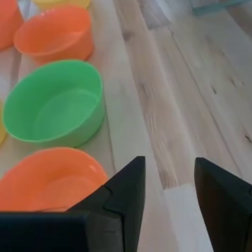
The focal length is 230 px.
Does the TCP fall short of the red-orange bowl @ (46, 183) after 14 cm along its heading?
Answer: No.
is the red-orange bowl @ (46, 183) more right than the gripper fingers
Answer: No.
